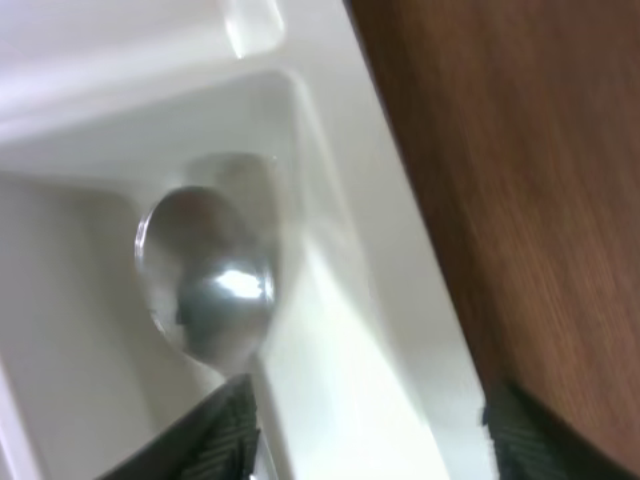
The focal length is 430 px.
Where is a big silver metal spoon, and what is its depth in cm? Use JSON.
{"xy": [203, 264], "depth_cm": 15.1}
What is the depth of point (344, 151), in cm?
13.0
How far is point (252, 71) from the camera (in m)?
0.13
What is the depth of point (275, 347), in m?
0.17
